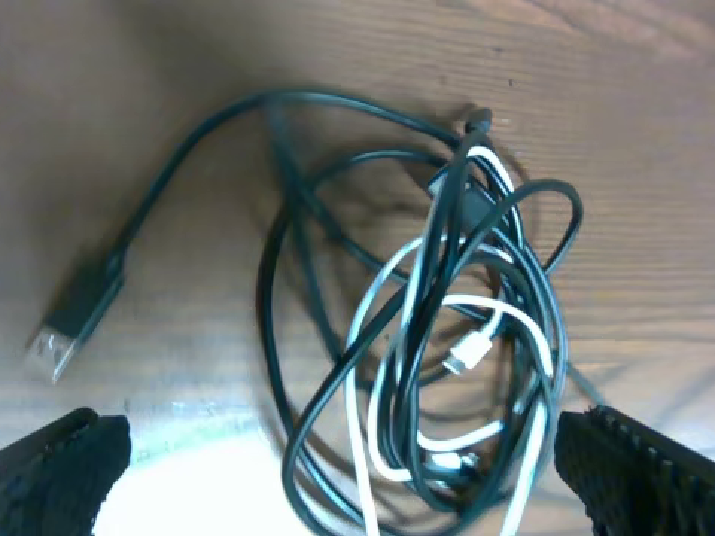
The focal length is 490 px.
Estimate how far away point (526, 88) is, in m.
0.24
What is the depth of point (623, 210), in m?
0.26
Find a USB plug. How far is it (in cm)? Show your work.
Position in the image: (94, 285)
Opposite edges: (37, 372), (109, 260)
Size in the image = sqrt((109 - 37)^2 + (372 - 260)^2) = 133 px
True size ≈ 4.4 cm
Depth = focal length * true size / size in the image = 490 * 4.4 / 133 = 16.2 cm
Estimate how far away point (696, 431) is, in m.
0.27
